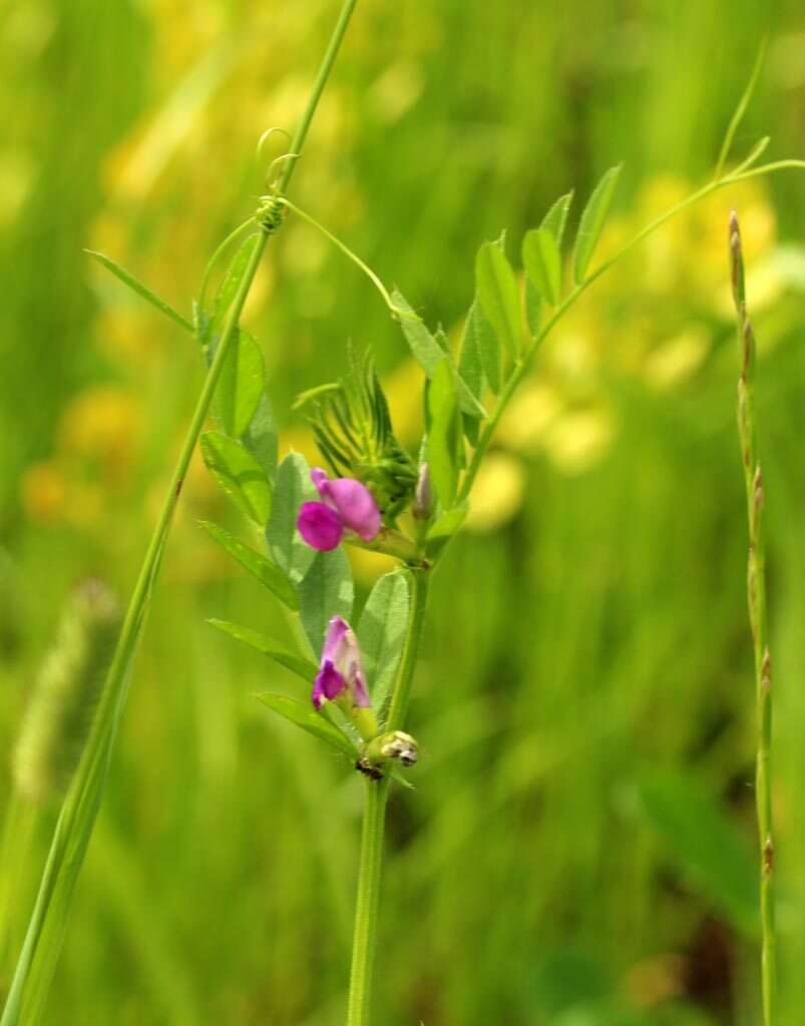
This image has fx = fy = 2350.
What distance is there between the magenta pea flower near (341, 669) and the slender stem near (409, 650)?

17 millimetres

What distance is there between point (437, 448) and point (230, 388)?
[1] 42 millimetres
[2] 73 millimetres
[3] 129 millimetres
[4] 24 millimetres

1

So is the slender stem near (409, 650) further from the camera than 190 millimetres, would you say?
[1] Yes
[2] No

1

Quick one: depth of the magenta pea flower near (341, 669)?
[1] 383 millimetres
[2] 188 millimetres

1

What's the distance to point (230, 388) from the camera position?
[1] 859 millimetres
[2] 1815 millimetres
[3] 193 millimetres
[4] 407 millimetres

4

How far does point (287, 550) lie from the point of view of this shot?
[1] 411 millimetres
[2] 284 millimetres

1

